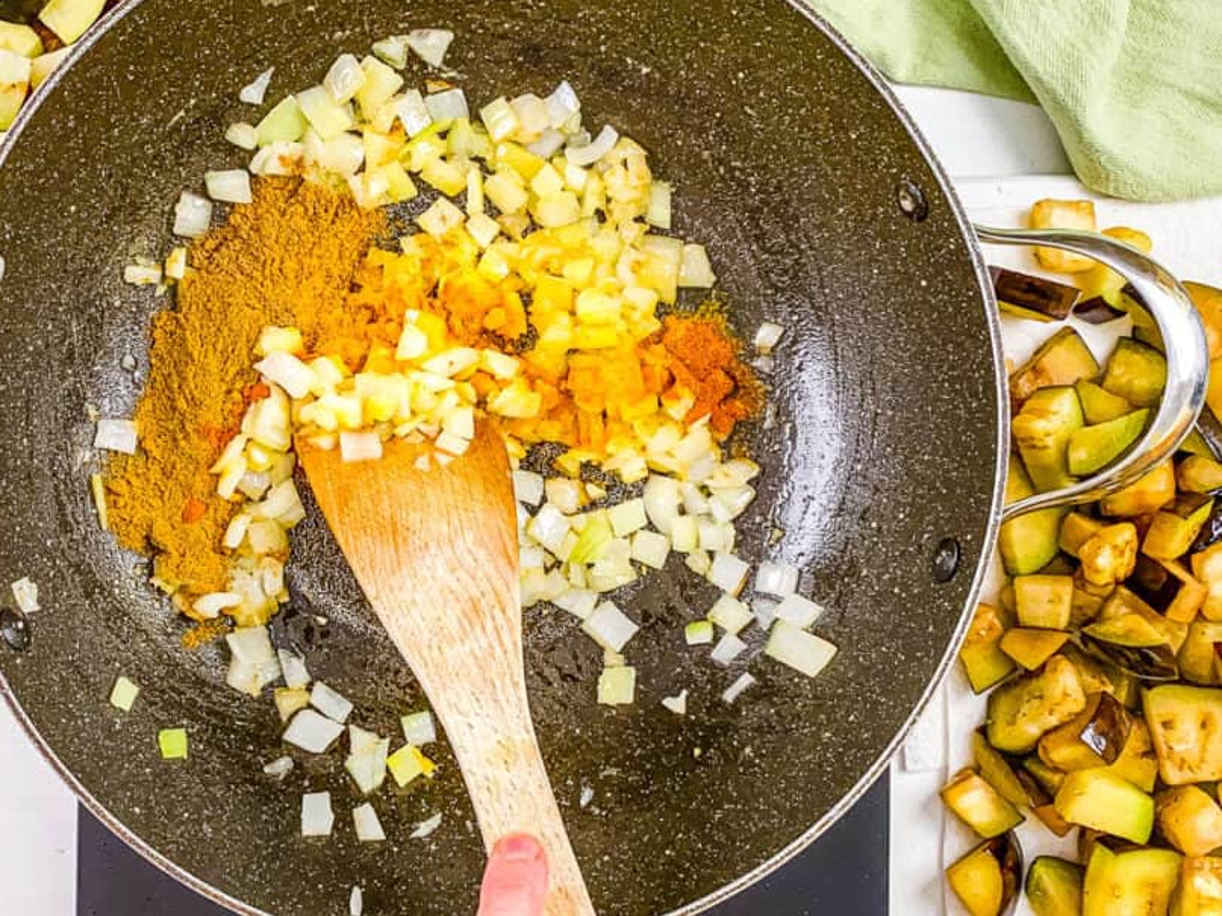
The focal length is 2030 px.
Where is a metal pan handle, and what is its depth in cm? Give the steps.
Position in the image: (1175, 348)
Edge pixels: (1113, 239), (1142, 476)
Span in pixels = sqrt((1142 - 1113)^2 + (476 - 239)^2) = 239 px
True span ≈ 6.2 cm
Depth = focal length * true span / span in pixels = 2030 * 6.2 / 239 = 52.7 cm
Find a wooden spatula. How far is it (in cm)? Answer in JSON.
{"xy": [461, 638], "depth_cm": 58.9}
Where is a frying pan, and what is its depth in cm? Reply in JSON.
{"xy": [777, 253], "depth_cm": 61.6}
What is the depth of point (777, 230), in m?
0.614
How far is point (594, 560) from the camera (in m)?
0.618
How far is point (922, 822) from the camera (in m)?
0.607
